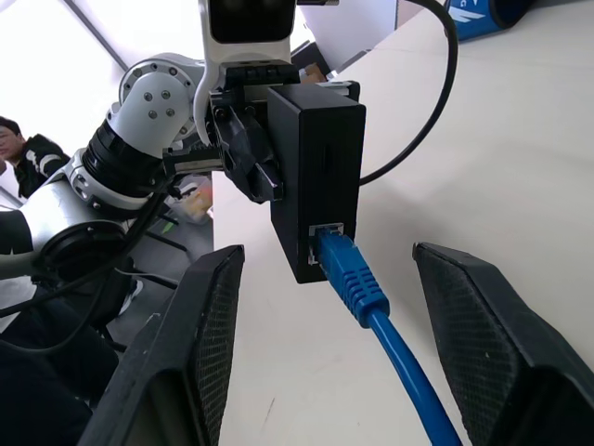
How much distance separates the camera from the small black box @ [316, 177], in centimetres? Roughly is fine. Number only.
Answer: 11
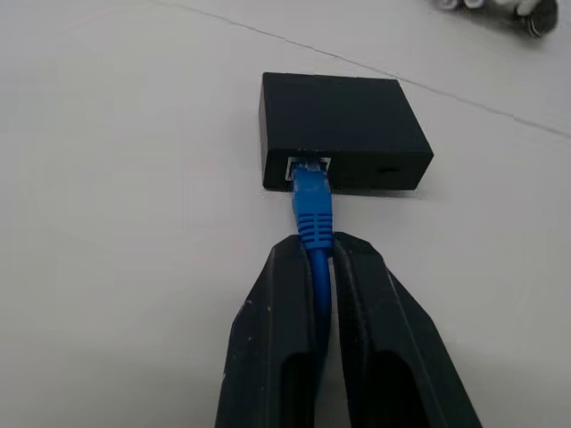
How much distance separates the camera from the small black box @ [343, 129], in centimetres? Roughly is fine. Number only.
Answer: 12
